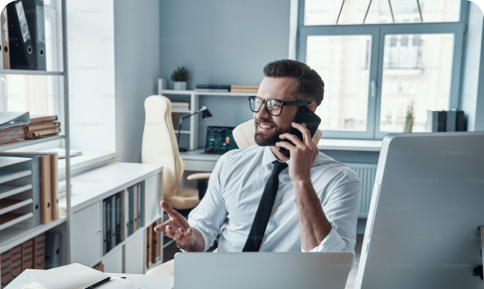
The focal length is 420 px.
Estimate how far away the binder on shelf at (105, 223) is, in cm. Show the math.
Opposite edges: (104, 199), (105, 254)
Physical span ~ 31.9 cm
Span in the image = sqrt((105 - 104)**2 + (254 - 199)**2) = 55 px
Distance = focal length * physical span / span in the image = 420 * 31.9 / 55 = 243.6 cm
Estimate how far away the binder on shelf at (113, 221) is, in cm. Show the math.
Opposite edges: (113, 195), (113, 247)
Physical span ~ 31.4 cm
Span in the image = 247 - 195 = 52 px
Distance = focal length * physical span / span in the image = 420 * 31.4 / 52 = 253.6 cm
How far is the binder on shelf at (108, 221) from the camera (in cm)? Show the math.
Opposite edges: (108, 197), (108, 251)
Physical span ~ 31.9 cm
Span in the image = 251 - 197 = 54 px
Distance = focal length * physical span / span in the image = 420 * 31.9 / 54 = 248.1 cm
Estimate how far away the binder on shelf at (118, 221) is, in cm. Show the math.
Opposite edges: (118, 193), (118, 243)
Physical span ~ 31.4 cm
Span in the image = 243 - 193 = 50 px
Distance = focal length * physical span / span in the image = 420 * 31.4 / 50 = 263.8 cm
